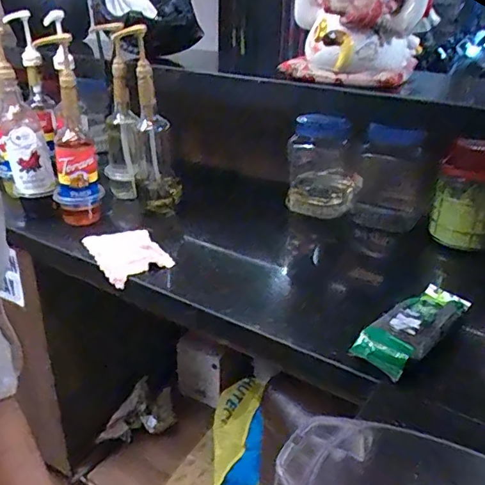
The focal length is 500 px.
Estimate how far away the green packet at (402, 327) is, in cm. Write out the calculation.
Edge pixels: (371, 364), (446, 290)
True span ≈ 15.0 cm
Span in pixels = √((446 - 371)² + (364 - 290)²) = 105 px
Distance from the camera = focal length × true span / span in pixels = 500 × 15.0 / 105 = 71.4 cm
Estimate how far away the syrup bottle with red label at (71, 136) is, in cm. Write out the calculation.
Edge pixels: (46, 37), (85, 226)
True span ≈ 38.2 cm
Span in pixels = √((85 - 46)² + (226 - 37)²) = 193 px
Distance from the camera = focal length × true span / span in pixels = 500 × 38.2 / 193 = 99.0 cm
